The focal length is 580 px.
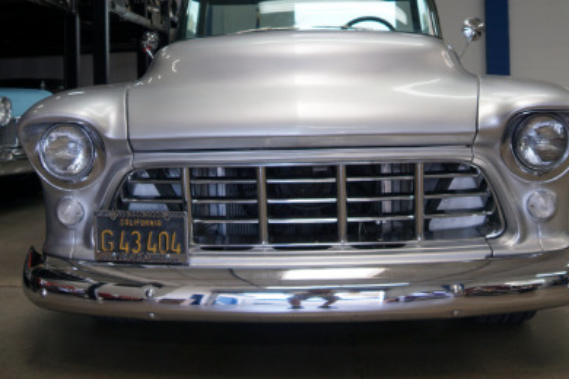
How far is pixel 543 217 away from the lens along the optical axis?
171 centimetres

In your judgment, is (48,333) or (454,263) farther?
(48,333)

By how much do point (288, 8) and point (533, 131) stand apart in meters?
1.39

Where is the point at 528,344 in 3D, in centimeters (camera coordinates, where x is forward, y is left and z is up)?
(203, -84, -53)

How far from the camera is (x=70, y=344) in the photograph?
2110mm

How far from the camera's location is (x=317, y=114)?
5.40 ft

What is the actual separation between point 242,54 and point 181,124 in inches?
19.2

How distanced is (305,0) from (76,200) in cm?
149

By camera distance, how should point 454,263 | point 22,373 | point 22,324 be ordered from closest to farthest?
1. point 454,263
2. point 22,373
3. point 22,324

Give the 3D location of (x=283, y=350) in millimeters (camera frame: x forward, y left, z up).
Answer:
(1995, 2, -543)

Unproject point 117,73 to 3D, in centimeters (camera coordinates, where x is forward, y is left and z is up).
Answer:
(1345, 386, 269)

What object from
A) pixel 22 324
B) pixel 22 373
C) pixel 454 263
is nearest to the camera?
pixel 454 263

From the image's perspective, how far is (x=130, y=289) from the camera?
159 cm

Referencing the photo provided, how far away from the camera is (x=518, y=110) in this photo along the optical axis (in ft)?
5.41

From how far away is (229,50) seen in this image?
208cm

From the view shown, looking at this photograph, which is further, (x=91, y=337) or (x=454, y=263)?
(x=91, y=337)

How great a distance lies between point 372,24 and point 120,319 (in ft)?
5.42

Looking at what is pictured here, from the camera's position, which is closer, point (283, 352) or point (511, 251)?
point (511, 251)

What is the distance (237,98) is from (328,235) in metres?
0.49

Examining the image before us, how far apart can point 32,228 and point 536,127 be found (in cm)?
367

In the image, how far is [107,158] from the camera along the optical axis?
1708 mm

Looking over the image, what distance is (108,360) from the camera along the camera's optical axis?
1964 millimetres

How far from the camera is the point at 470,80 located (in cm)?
185
